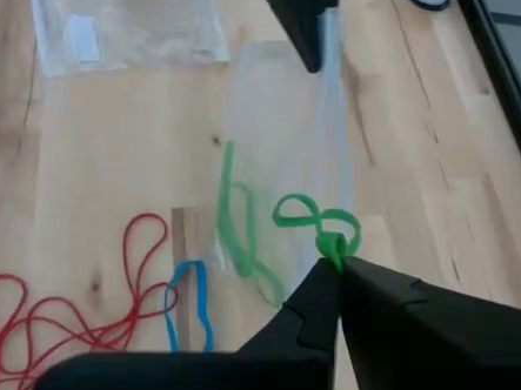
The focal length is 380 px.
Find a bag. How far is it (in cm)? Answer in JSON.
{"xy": [101, 29], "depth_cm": 32.9}
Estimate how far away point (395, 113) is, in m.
0.383
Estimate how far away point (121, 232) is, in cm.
27.0
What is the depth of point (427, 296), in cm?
6.2
